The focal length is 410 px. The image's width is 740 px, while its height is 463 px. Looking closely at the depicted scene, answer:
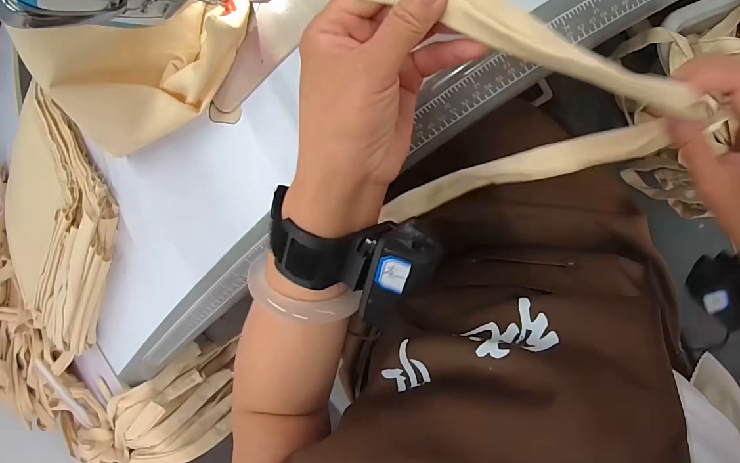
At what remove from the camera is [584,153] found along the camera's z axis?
0.220 m

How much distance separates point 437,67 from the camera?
198 millimetres

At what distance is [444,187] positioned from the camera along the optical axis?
0.313m

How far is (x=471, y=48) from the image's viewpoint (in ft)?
0.581

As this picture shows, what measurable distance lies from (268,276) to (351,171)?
0.313 ft

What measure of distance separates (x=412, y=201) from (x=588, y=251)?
0.179 metres

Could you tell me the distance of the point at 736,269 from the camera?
7.10 inches

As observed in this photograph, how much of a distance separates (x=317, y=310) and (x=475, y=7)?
194 mm

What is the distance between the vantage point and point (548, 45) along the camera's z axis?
14.8 centimetres

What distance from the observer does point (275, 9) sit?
0.310 meters

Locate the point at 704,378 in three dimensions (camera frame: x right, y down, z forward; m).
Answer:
(0.491, 0.232, 0.427)

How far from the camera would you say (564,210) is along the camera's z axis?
378 millimetres

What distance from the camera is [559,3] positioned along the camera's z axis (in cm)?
21.6

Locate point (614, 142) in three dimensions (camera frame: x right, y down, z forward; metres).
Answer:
(0.142, -0.054, 0.204)

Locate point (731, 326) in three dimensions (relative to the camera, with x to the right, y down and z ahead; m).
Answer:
(0.253, 0.072, 0.197)
